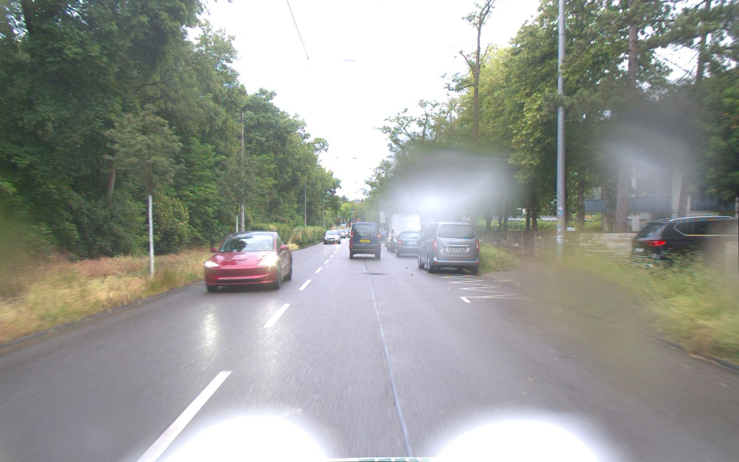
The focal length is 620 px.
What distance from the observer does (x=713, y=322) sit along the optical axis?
25.2 ft

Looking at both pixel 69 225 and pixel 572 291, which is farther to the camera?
pixel 69 225

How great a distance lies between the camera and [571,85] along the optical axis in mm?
26119

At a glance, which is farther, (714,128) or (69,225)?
(69,225)

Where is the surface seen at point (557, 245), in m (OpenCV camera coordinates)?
(7.92, 0.74, 27.10)

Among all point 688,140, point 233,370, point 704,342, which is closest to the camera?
point 233,370

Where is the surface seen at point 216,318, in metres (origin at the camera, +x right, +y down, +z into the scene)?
(-2.69, 1.48, 10.52)

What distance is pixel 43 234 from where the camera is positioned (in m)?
22.6

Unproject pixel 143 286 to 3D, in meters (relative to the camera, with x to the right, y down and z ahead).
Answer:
(-5.16, 1.25, 13.81)

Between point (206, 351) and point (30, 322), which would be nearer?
point (206, 351)

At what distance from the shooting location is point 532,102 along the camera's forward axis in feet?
88.2

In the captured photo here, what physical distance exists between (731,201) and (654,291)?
226 inches

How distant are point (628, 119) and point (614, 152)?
8.22 metres

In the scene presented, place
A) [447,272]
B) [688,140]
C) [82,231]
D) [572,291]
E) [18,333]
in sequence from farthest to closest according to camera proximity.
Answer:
[82,231] > [447,272] > [688,140] > [572,291] > [18,333]

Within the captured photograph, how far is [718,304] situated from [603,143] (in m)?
17.8

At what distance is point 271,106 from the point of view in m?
66.3

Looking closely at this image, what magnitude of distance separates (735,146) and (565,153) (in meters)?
15.1

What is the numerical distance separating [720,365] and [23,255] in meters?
19.6

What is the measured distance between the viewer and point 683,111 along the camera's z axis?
16722mm

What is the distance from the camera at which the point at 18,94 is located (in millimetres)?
21257

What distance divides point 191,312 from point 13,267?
28.0 ft

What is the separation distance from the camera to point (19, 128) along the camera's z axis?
74.3ft

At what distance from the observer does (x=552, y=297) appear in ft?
47.0
